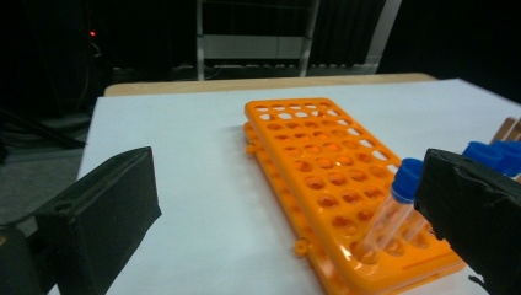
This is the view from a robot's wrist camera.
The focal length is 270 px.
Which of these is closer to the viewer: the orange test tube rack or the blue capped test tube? blue capped test tube
